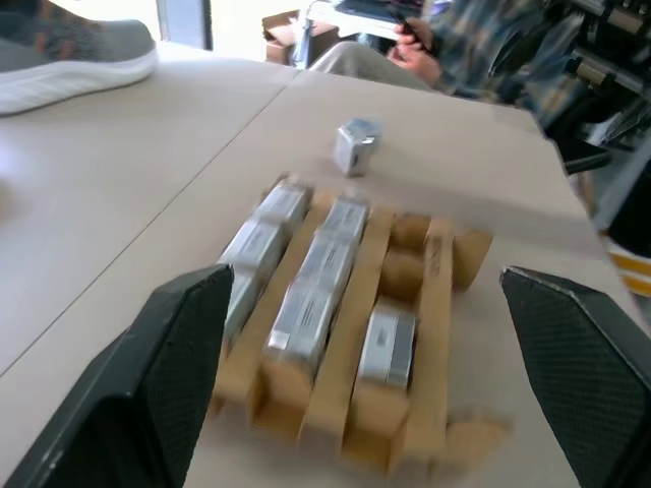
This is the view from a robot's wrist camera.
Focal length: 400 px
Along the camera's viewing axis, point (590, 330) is 69 millimeters out.
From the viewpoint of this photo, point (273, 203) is 269 millimeters away.
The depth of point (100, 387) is 57 millimeters.
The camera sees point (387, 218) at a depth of 288 millimeters.
